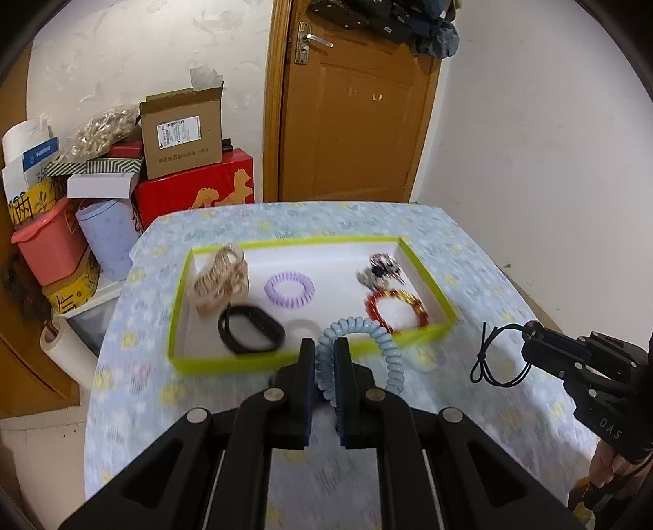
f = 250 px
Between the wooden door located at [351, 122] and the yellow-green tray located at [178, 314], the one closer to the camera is the yellow-green tray.
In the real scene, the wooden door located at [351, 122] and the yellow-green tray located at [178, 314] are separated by 41.0 inches, point to point.
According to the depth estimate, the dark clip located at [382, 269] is 11.9 inches from the camera.
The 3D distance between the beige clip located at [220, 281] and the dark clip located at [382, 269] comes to 7.3 inches.
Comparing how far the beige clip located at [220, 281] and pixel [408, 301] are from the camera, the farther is pixel [408, 301].
